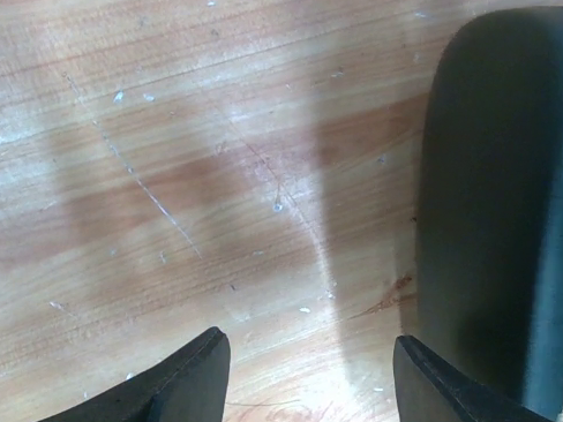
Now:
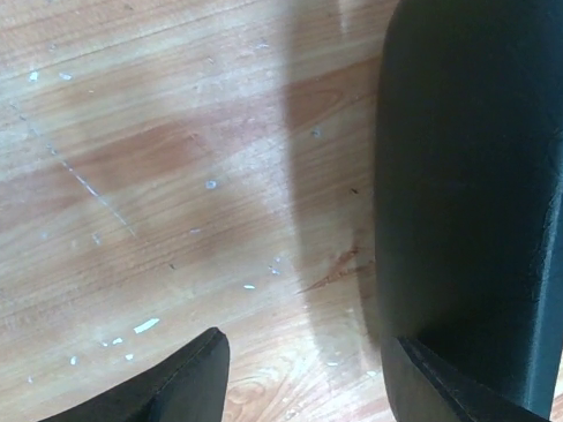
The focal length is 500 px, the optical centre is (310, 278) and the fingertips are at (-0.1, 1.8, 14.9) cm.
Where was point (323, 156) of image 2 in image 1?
[388, 183]
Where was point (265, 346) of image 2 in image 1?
[315, 369]
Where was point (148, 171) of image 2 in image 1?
[218, 192]
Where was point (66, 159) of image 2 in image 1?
[141, 178]
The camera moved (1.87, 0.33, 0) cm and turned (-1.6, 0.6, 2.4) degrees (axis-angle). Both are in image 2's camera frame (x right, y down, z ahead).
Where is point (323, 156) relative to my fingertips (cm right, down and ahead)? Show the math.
Match in image 1: (388, 183)
Lens distortion: small
With the camera's turn undone = (388, 183) rotated by (1.6, -0.6, -2.4) degrees = (379, 166)
Shift in x = 379 - 323 = 56 px
Pixels from centre = 379 - 310 = 69 px
Depth = (focal length × move right - pixels from centre × move ahead) / shift = (500 × 1.87 - 69 × 0) / 56 = (935 - 0) / 56 = 935 / 56 = 16.7 cm
Right of the camera = (x - centre x) × depth / focal length = (323 - 310) × 16.7 / 500 = 0.4 cm
Down from the camera = (y - centre y) × depth / focal length = (156 - 278) × 16.7 / 500 = -4.1 cm
Offset = (right, down, depth) - fingertips = (0.4, -4.1, 16.7) - (-0.1, 1.8, 14.9) = (0.5, -5.9, 1.8) cm
Between the fingers? no
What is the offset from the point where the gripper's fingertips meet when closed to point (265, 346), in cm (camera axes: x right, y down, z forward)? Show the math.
Match in image 1: (315, 369)
Lens distortion: small
With the camera's turn undone = (315, 369) rotated by (1.6, -0.6, -2.4) degrees = (313, 354)
Shift in x = 313 - 265 = 48 px
Pixels from centre = 313 - 310 = 3 px
Depth = (focal length × move right - pixels from centre × move ahead) / shift = (500 × 1.87 - 3 × 0) / 48 = (935 - 0) / 48 = 935 / 48 = 19.5 cm
Right of the camera = (x - centre x) × depth / focal length = (265 - 310) × 19.5 / 500 = -1.8 cm
Down from the camera = (y - centre y) × depth / focal length = (346 - 278) × 19.5 / 500 = 2.7 cm
Offset = (right, down, depth) - fingertips = (-1.8, 2.7, 19.5) - (-0.1, 1.8, 14.9) = (-1.7, 0.9, 4.6) cm
Between the fingers? no
